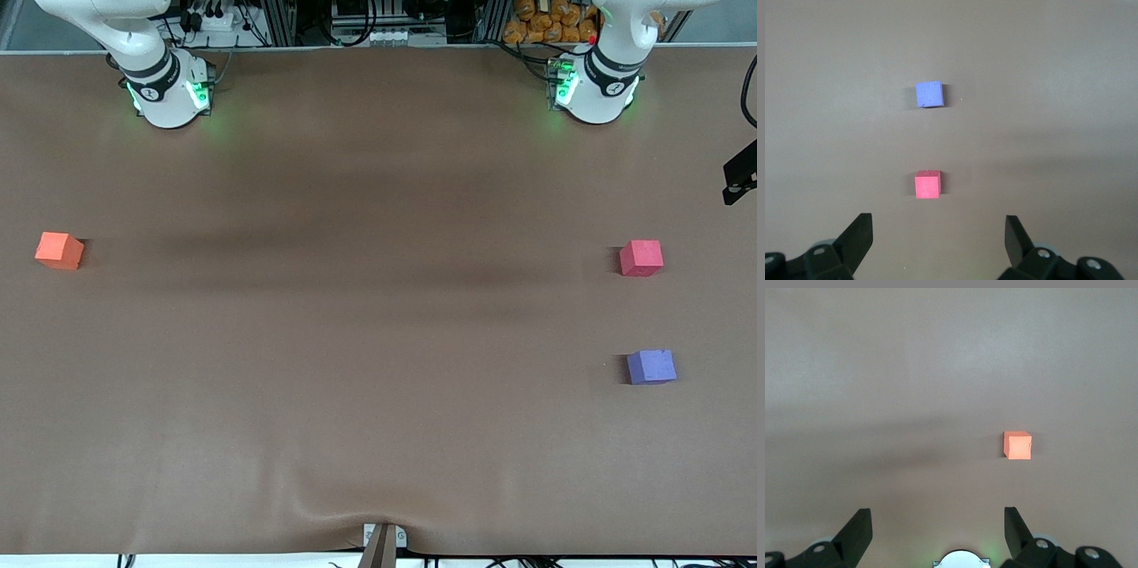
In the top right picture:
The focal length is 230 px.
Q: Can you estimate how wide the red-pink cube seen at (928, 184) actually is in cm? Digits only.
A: 6.9
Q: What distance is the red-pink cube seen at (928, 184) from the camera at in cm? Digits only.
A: 59.1
